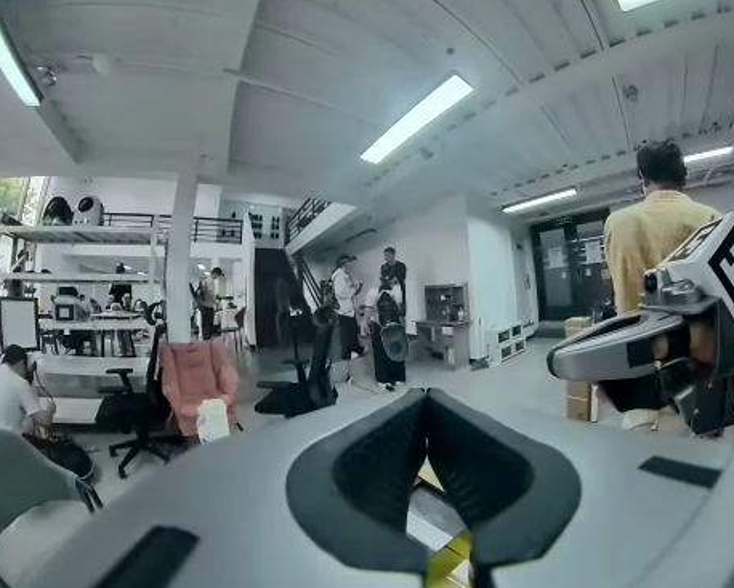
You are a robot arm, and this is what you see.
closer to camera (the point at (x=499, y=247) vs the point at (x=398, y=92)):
point at (x=398, y=92)
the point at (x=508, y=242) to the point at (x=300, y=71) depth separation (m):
2.59
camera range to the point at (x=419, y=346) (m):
4.33
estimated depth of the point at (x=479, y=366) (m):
3.35
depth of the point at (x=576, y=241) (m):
3.80
